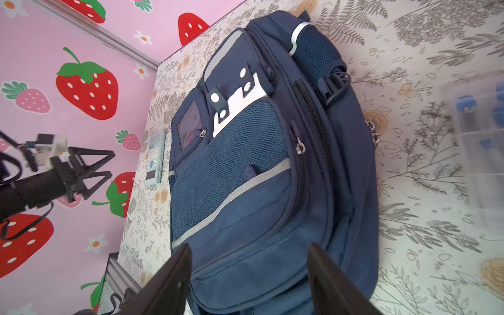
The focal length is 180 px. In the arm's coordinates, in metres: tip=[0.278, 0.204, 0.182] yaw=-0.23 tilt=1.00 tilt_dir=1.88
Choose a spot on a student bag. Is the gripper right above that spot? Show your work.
Student bag: at (246, 208)
Spot straight below the gripper: (299, 241)
Error right in the picture ≈ -0.043 m
Error up in the picture ≈ 0.026 m
Picture right, in the arm's axes = (cos(yaw), sin(yaw)) = (cos(-0.23), sin(-0.23)) = (0.974, -0.228)
Picture up, in the arm's axes = (-sin(yaw), cos(yaw)) = (0.228, 0.974)
Move = error right · picture right + error up · picture up = -0.043 · (0.974, -0.228) + 0.026 · (0.228, 0.974) = (-0.036, 0.035) m
Target = tip + move = (0.278, 0.204) + (-0.036, 0.035) = (0.242, 0.239) m
Distance to move = √((-0.036)² + 0.035²) = 0.050 m
Lined up (within 0.02 m)? 0.050 ≥ 0.02, so no
